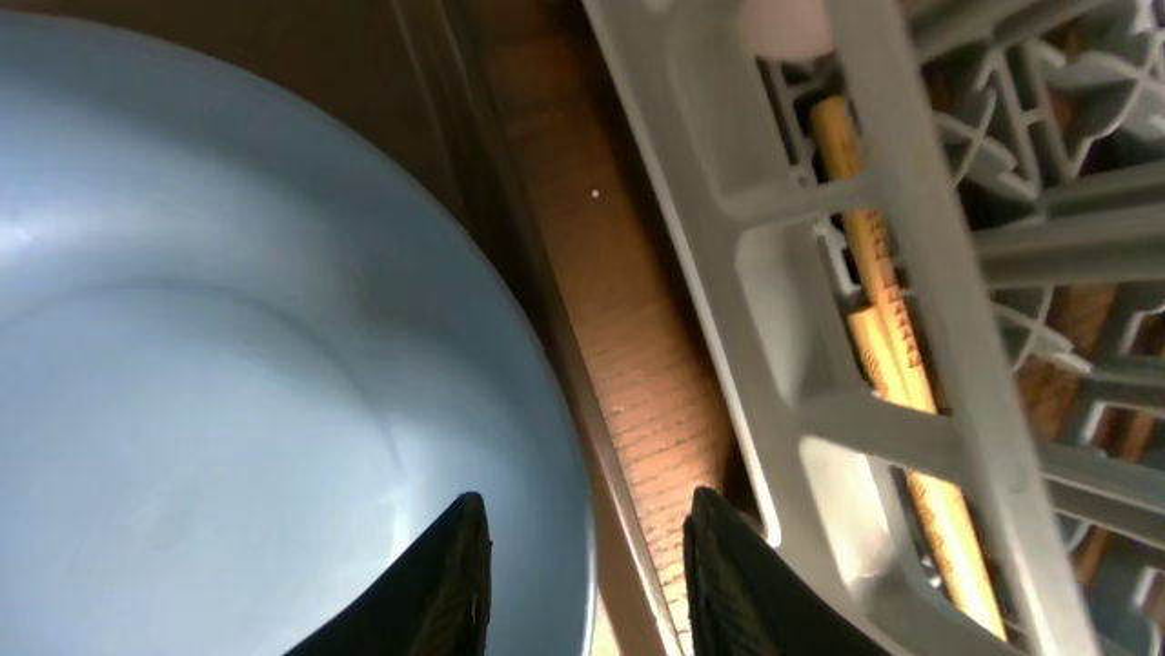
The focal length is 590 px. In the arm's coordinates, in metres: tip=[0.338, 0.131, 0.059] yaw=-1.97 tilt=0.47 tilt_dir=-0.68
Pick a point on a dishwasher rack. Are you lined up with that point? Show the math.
Dishwasher rack: pixel (985, 144)
Where the gripper would land: (544, 458)
Error right in the picture ≈ 0.112 m
Error up in the picture ≈ 0.083 m
Picture right, in the arm's axes = (cos(yaw), sin(yaw)) = (cos(-1.97), sin(-1.97)) = (-0.389, -0.921)
Picture up, in the arm's axes = (-sin(yaw), cos(yaw)) = (0.921, -0.389)
Move = error right * picture right + error up * picture up = 0.112 * (-0.389, -0.921) + 0.083 * (0.921, -0.389) = (0.033, -0.135) m
Goal = tip + move = (0.338, 0.131) + (0.033, -0.135) = (0.371, -0.004) m
Length of the move = sqrt(0.033^2 + (-0.135)^2) = 0.139 m
Lined up (within 0.02 m)? 0.139 >= 0.02, so no
